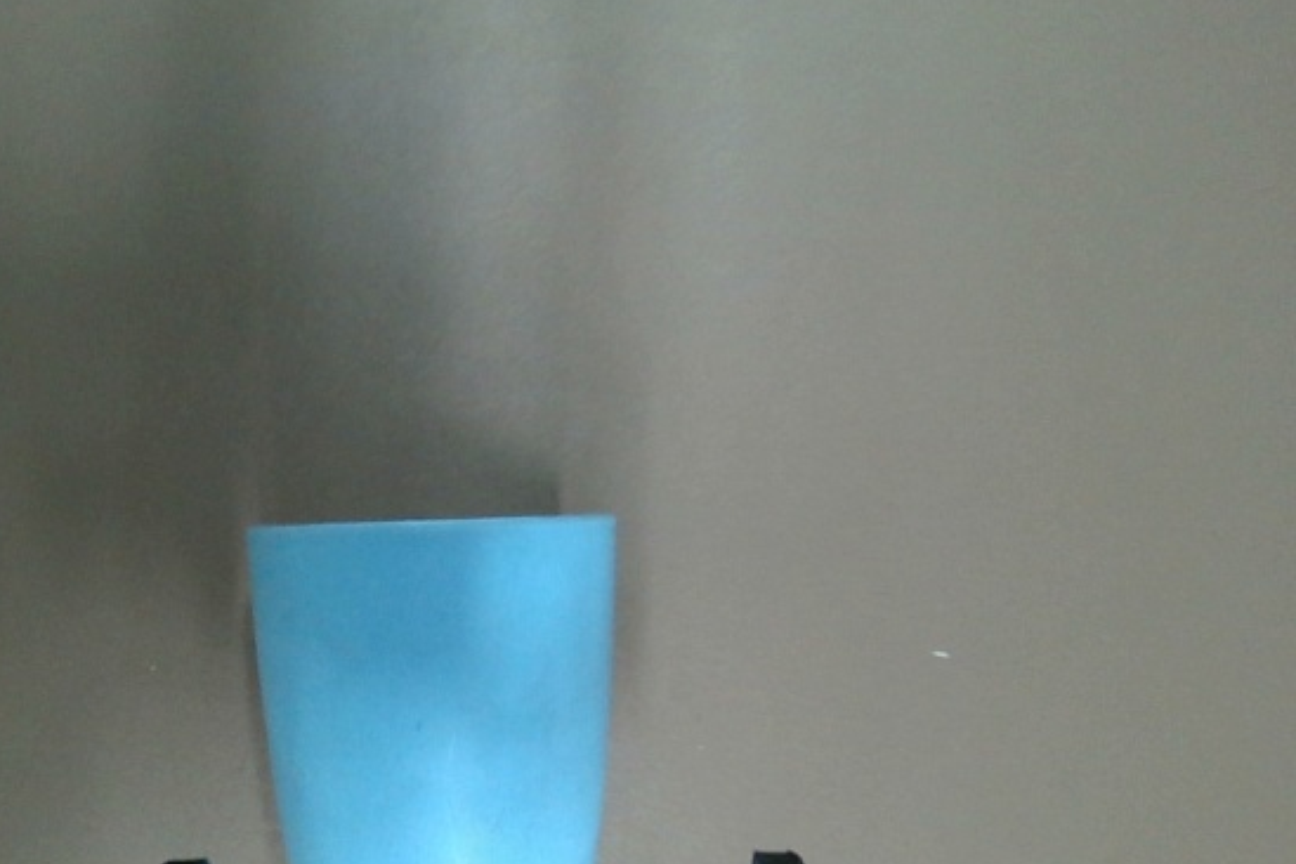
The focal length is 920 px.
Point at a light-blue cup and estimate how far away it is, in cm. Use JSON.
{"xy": [433, 650], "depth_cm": 16.7}
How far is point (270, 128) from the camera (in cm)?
22.8
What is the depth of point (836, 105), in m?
0.248
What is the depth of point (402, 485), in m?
0.227
